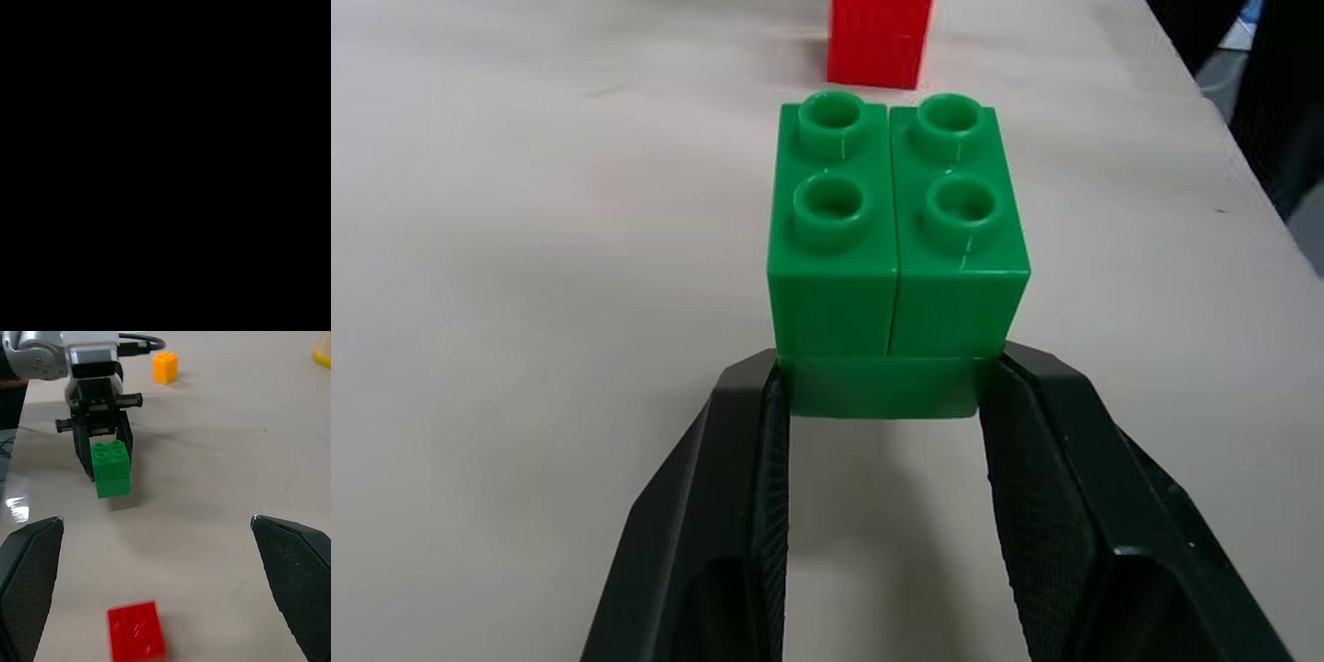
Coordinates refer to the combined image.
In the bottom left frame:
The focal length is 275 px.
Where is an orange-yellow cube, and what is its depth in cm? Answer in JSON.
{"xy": [164, 368], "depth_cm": 45.0}
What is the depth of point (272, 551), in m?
0.09
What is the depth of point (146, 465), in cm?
30.7
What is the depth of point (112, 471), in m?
0.23
